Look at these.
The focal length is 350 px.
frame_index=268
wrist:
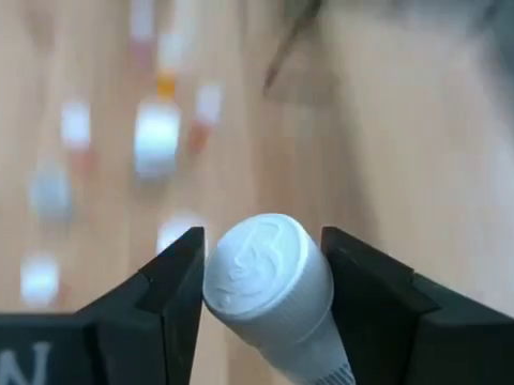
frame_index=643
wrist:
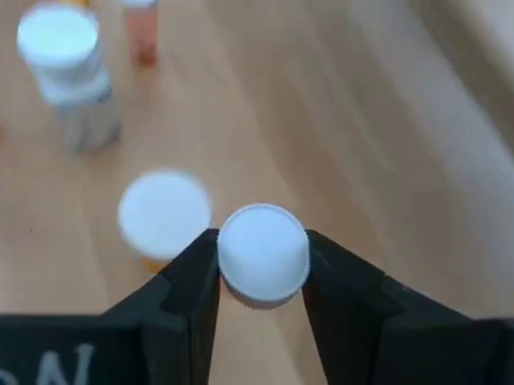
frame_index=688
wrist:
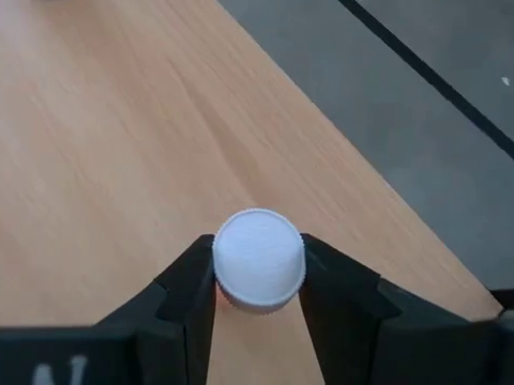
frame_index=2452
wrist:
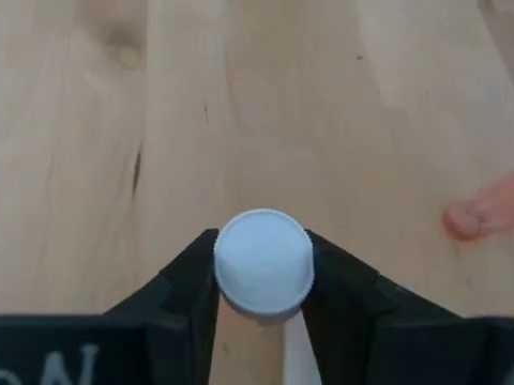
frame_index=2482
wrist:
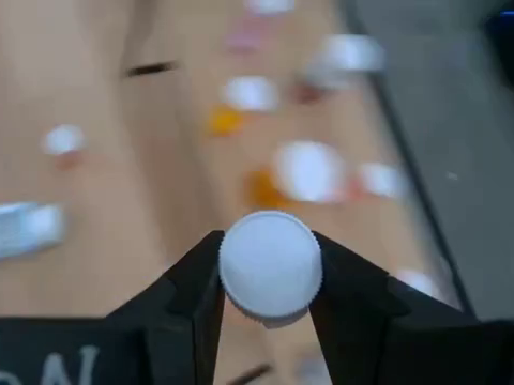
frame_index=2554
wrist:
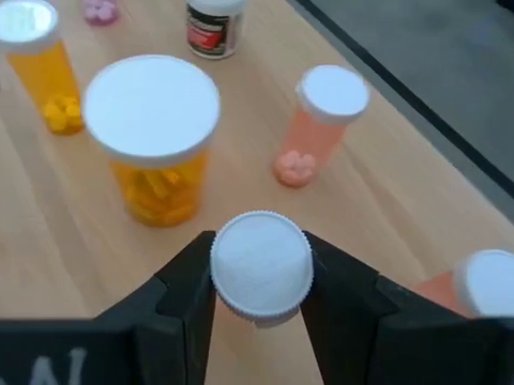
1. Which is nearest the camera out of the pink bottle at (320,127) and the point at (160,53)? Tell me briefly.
The pink bottle at (320,127) is closest.
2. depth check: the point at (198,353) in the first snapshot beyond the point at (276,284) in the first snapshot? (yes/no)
Yes
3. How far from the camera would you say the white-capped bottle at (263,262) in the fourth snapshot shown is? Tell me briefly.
It's about 9.2 centimetres away.
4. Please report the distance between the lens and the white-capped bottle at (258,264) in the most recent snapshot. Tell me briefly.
8.9 centimetres from the camera.
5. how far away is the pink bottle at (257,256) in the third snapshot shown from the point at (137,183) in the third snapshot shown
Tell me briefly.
That's roughly 8.7 centimetres.
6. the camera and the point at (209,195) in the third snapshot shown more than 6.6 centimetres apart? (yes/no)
Yes
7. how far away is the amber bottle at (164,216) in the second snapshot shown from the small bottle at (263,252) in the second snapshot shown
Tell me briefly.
That's roughly 8.7 centimetres.
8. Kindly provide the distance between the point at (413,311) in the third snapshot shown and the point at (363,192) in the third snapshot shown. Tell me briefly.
Straight line: 11.6 centimetres.
